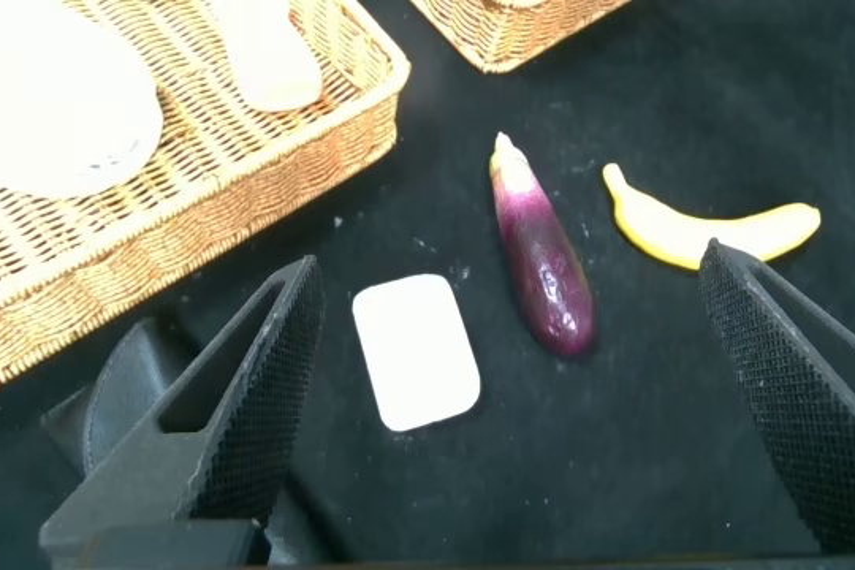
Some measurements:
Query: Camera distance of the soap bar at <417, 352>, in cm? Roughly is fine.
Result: 29 cm.
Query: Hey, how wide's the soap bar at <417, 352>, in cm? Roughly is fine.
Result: 6 cm.
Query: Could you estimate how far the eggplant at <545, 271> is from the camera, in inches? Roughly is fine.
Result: 13 in.
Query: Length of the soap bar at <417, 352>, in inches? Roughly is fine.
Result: 3 in.
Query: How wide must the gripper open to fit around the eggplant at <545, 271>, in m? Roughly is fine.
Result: 0.04 m.
